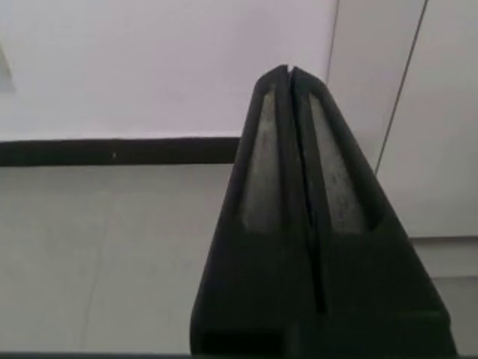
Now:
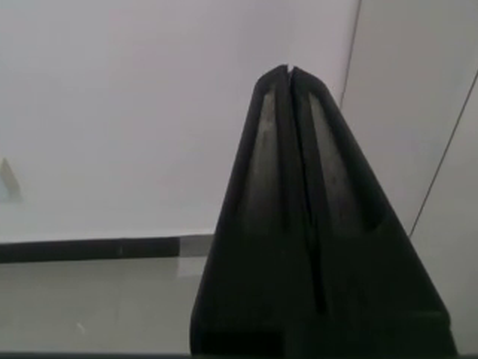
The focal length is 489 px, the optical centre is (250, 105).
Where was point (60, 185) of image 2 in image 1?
[53, 70]
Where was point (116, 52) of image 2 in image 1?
out of view
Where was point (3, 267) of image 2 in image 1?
out of view
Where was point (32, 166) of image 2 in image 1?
[24, 45]
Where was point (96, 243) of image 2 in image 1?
[89, 145]
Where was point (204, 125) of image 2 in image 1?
out of view
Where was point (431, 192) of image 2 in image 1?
out of view
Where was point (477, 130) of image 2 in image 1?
out of view
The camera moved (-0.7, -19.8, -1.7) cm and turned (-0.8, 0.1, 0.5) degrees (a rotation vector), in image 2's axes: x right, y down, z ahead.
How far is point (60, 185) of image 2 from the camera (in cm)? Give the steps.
Match in image 1: (53, 70)
Lens distortion: small
Corrected for the turn = (53, 70) rotated by (0.8, -0.1, -0.5) degrees = (51, 65)
Shift in y = 65 - 185 = -120 px
Pixels from centre = 65 - 105 = -40 px
Depth = (focal length * move down - pixels from centre * move ahead) / shift = (489 * (-19.8) - (-40) * (-1.7)) / (-120) = (-9682.2 - 68) / (-120) = -9750.2 / (-120) = 81.3 cm
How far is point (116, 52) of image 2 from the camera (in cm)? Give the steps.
Match in image 1: out of view, so can't triangulate
Depth by eye ≈ 63.4 cm
